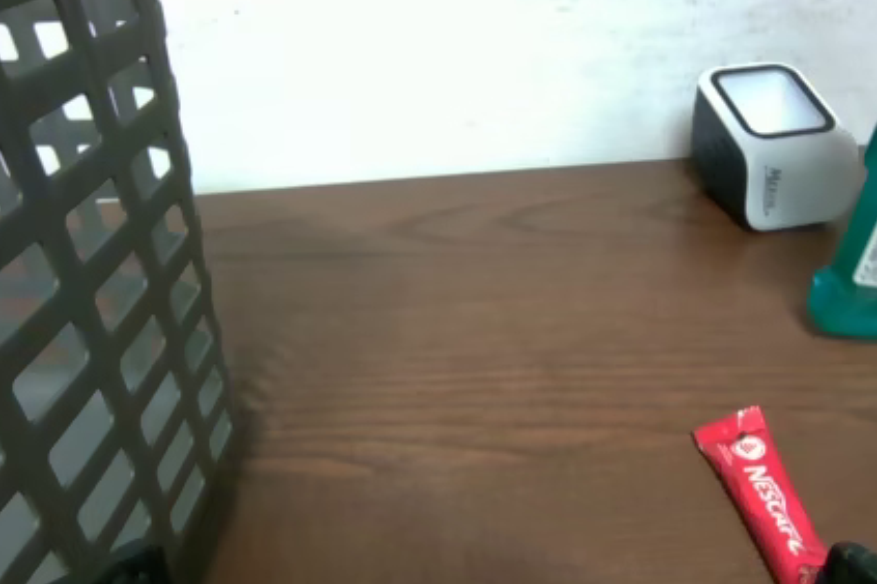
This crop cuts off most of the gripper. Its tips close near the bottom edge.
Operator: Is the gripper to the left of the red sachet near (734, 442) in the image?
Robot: Yes
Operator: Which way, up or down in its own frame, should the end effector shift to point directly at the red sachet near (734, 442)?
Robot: Down.
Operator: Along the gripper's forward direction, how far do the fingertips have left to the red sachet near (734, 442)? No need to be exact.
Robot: 19 centimeters.
